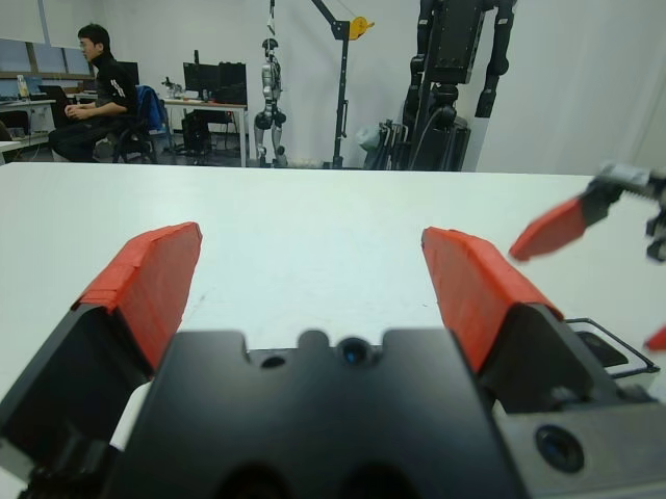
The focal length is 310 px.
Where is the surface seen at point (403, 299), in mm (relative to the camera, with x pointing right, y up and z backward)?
(74, -31, -259)

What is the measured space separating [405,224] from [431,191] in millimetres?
199

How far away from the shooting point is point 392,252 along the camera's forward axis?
1.123 feet

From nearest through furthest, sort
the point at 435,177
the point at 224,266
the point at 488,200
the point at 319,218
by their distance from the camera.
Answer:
the point at 224,266
the point at 319,218
the point at 488,200
the point at 435,177

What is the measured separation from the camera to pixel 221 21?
2.590 m

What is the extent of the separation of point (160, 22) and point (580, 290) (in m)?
3.498

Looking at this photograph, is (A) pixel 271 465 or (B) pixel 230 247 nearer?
(A) pixel 271 465

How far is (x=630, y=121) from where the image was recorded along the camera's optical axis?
2.262 metres

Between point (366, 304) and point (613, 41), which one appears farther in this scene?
point (613, 41)

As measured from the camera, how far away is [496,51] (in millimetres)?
1434

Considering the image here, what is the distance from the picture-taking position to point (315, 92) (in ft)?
7.649

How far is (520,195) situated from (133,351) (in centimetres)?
66.0

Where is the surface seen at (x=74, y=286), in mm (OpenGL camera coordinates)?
(-194, -19, -252)

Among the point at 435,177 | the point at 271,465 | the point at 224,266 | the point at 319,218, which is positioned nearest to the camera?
the point at 271,465

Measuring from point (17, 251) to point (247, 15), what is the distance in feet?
10.021

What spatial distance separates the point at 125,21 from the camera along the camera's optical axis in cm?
263.2

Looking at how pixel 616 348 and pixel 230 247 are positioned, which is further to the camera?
pixel 230 247

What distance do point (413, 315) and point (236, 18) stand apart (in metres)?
3.211

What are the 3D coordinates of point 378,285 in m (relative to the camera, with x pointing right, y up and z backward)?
(0.057, -0.020, -0.278)

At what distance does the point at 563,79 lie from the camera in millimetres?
2170

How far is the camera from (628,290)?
0.290 m

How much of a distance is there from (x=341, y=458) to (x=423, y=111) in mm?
1749

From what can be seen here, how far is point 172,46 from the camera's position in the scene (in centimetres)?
271.1
